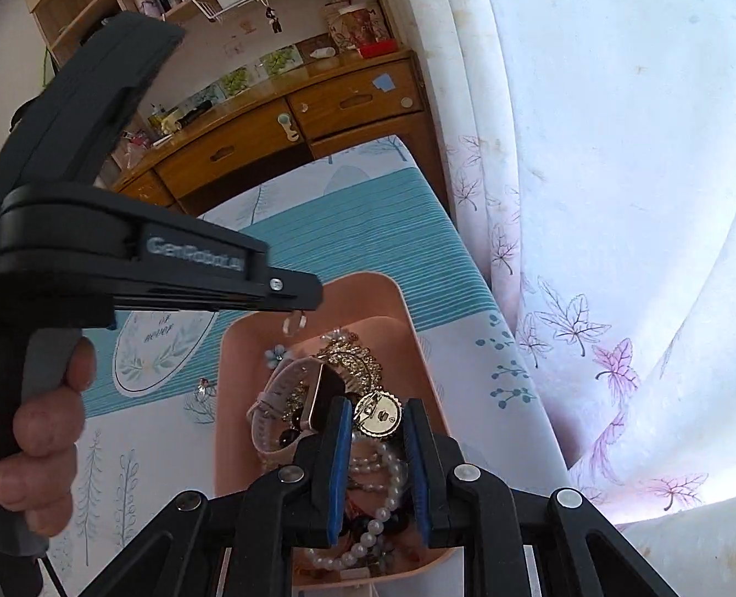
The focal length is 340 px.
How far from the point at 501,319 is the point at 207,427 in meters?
0.24

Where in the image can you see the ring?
(294, 324)

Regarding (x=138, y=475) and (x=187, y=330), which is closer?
(x=138, y=475)

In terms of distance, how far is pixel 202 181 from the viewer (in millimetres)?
946

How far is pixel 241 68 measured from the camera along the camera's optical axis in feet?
3.65

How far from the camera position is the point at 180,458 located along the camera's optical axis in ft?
0.72

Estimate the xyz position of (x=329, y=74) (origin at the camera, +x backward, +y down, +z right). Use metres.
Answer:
(-0.739, -0.593, -0.103)

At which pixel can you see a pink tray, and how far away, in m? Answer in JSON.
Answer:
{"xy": [388, 339], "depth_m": 0.232}

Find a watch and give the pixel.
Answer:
(306, 390)

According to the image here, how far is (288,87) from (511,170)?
2.195 ft

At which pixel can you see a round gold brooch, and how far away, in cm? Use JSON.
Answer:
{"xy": [380, 415], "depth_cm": 11.9}

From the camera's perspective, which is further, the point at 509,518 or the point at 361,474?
the point at 361,474

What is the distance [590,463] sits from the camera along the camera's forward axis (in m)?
0.24

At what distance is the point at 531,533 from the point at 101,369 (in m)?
0.49

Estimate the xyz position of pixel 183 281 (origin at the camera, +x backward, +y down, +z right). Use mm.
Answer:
(-74, -5, -45)

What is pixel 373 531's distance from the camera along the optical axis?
13.1 centimetres

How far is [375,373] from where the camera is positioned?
209mm

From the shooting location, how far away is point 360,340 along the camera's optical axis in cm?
23.9

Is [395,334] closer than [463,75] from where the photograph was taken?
Yes

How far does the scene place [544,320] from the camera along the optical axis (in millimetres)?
367

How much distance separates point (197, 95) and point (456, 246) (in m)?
1.50
